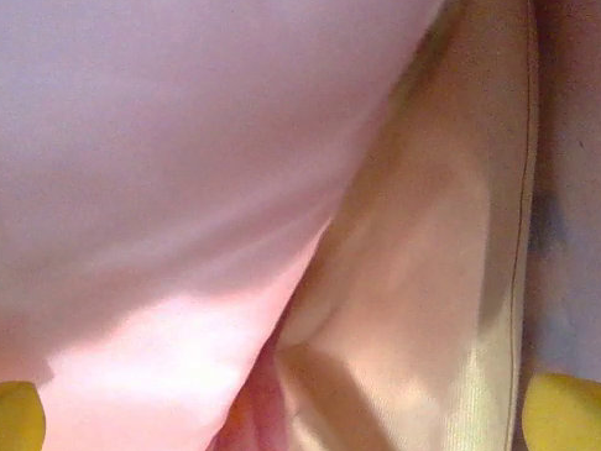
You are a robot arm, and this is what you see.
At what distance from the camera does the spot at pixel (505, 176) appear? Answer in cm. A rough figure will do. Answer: about 12 centimetres
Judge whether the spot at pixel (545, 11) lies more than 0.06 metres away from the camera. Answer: yep
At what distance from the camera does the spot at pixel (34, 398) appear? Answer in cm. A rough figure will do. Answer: about 9 centimetres
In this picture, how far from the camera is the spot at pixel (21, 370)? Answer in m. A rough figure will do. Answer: about 0.11 metres
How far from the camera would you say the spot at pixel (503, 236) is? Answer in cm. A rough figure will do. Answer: about 12 centimetres
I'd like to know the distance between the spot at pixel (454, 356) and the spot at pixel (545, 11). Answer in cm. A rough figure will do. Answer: about 9 centimetres
